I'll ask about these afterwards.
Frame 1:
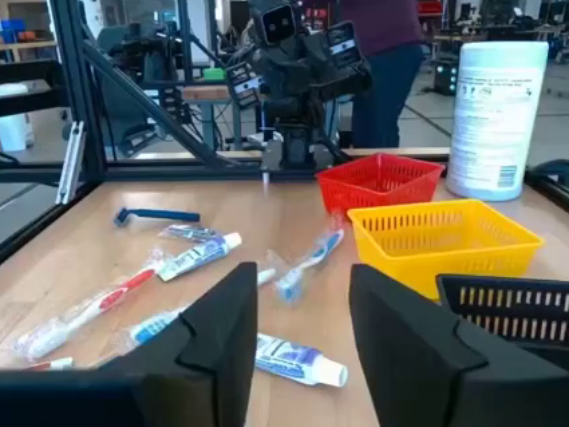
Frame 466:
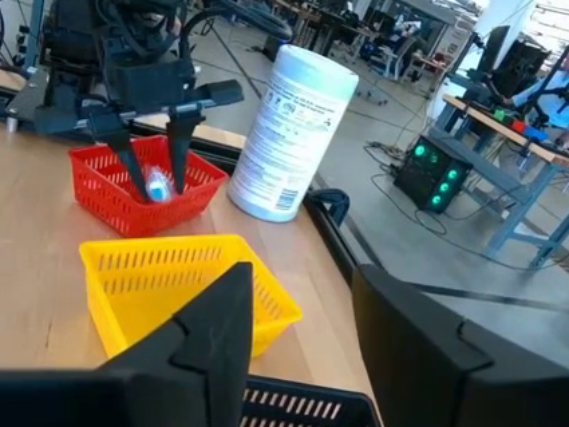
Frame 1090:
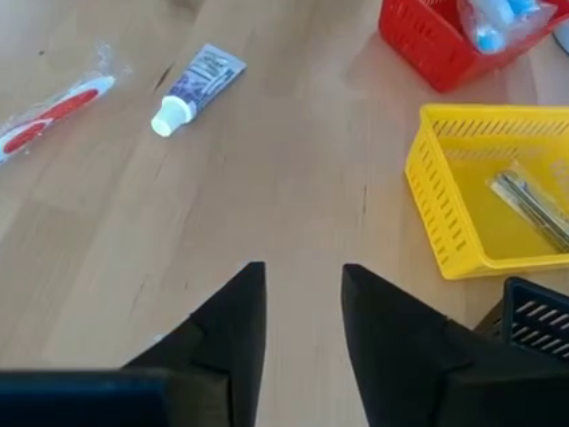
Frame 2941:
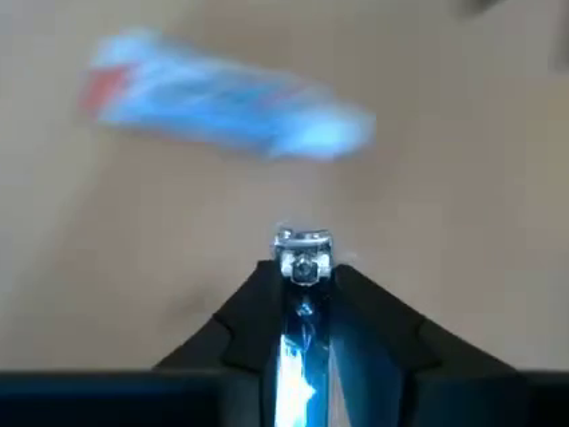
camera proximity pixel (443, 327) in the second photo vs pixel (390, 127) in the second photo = pixel (443, 327) in the second photo
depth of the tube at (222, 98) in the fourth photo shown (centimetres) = 17.2
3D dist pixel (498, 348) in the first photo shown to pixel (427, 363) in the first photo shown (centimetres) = 1.0
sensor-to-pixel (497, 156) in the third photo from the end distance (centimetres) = 361.4
